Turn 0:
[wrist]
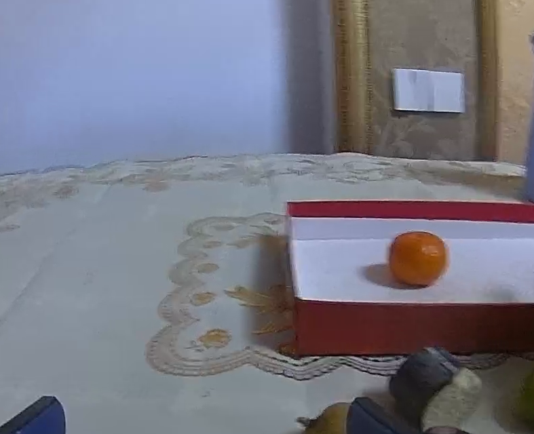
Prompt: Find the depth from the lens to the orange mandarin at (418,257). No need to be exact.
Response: 34 cm

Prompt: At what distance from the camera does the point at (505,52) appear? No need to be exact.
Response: 108 cm

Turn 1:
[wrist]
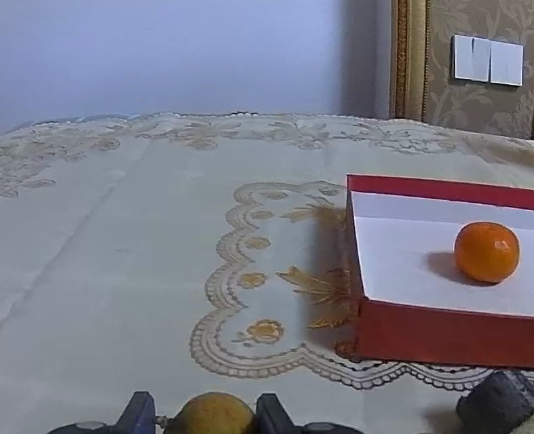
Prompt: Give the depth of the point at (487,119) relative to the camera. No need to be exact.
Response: 100 cm

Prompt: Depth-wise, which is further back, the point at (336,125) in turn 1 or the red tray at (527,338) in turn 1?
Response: The point at (336,125) in turn 1

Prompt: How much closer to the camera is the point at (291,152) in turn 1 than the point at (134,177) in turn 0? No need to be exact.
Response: 11 cm

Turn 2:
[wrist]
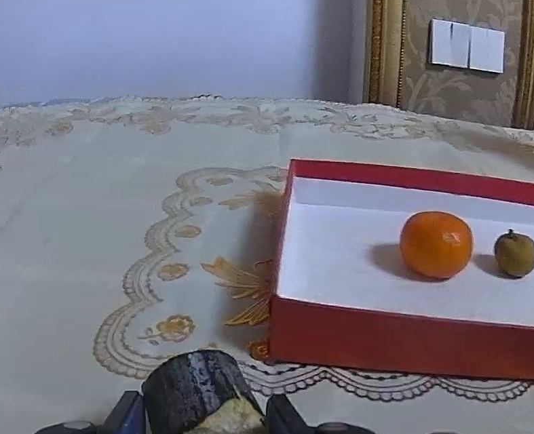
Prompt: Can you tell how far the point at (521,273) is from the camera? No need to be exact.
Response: 29 cm

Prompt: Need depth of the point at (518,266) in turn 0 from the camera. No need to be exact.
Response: 38 cm

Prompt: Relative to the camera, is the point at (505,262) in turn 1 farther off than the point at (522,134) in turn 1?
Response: No

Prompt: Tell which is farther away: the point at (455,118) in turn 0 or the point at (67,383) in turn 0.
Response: The point at (455,118) in turn 0

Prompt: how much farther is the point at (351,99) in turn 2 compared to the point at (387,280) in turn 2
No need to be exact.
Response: 72 cm

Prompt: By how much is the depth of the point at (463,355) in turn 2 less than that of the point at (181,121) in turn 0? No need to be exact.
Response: 84 cm

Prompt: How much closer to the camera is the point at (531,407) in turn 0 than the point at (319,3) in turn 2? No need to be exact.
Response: 75 cm

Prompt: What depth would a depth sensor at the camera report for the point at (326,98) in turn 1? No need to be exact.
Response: 104 cm

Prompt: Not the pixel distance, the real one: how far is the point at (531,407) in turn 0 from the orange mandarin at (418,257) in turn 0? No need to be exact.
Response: 15 cm

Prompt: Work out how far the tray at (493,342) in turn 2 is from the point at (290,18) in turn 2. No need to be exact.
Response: 88 cm

